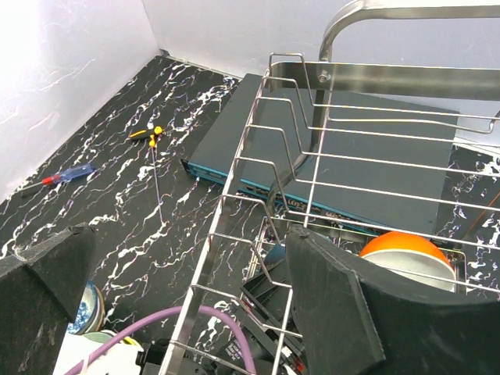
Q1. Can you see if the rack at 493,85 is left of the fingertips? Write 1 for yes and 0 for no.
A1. 0

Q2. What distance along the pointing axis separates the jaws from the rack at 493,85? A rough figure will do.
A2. 14 centimeters

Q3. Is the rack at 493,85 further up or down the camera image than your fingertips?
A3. up

